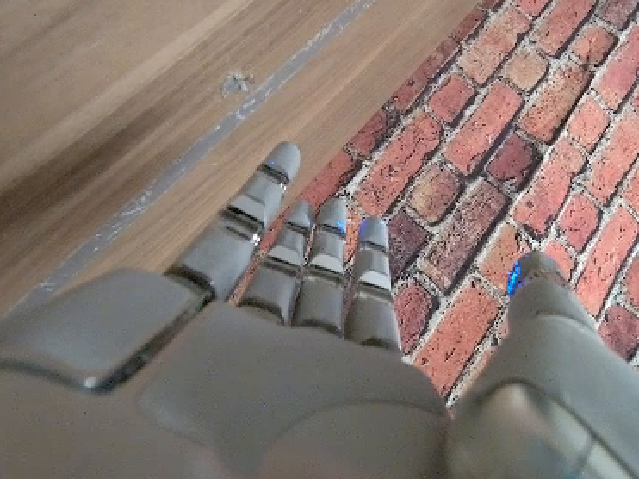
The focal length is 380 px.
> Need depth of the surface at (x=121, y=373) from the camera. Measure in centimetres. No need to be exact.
6 cm
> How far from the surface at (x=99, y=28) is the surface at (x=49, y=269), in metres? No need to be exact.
0.12 m
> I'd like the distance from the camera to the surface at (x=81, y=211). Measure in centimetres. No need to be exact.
20 cm
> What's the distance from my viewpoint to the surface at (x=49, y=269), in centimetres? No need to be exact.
21 cm
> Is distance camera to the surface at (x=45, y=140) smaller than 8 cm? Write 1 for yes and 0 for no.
0
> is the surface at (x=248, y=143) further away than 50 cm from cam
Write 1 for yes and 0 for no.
0
